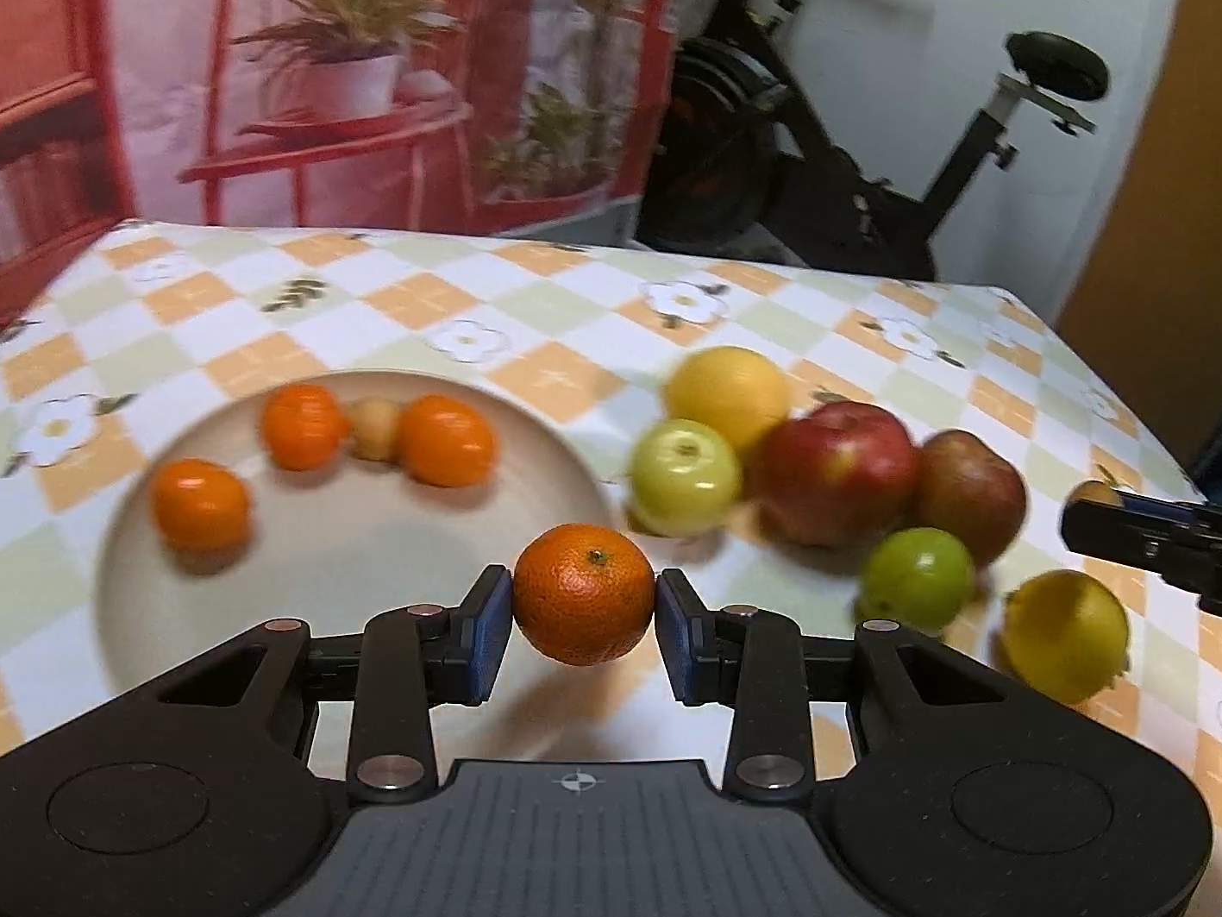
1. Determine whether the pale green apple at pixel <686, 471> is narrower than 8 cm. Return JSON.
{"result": true}
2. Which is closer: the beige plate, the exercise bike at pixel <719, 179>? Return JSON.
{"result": "beige plate"}
